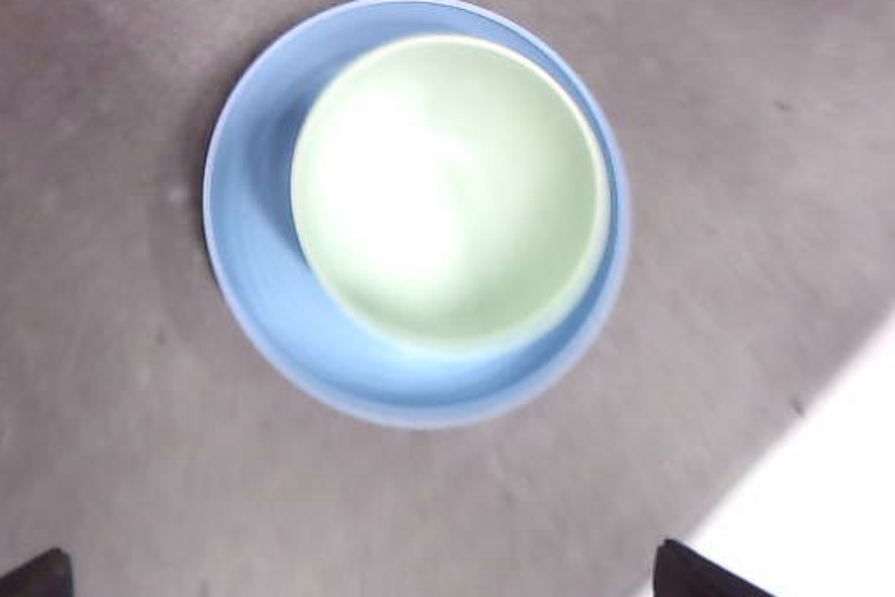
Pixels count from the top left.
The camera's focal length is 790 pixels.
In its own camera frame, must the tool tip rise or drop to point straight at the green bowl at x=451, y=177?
up
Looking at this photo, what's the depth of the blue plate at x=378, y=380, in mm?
377 mm
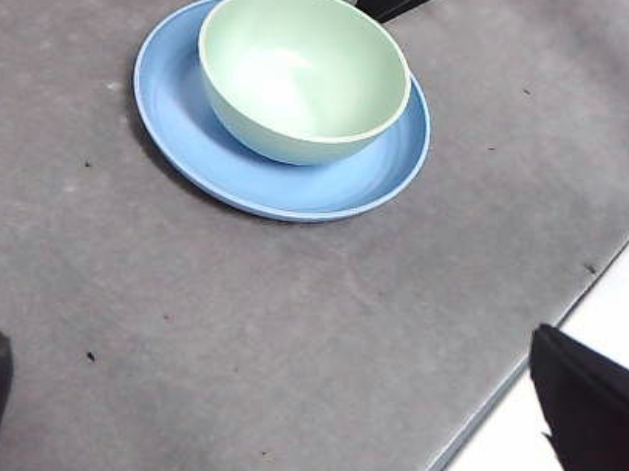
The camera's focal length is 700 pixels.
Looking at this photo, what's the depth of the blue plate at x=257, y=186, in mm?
436 mm
